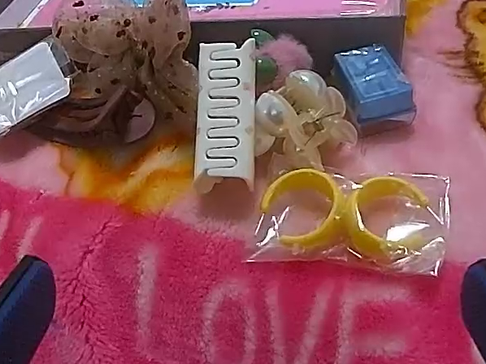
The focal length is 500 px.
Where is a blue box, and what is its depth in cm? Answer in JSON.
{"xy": [373, 79], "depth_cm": 24.4}
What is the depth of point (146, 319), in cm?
20.1
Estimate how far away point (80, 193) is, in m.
0.246
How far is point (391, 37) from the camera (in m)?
0.263
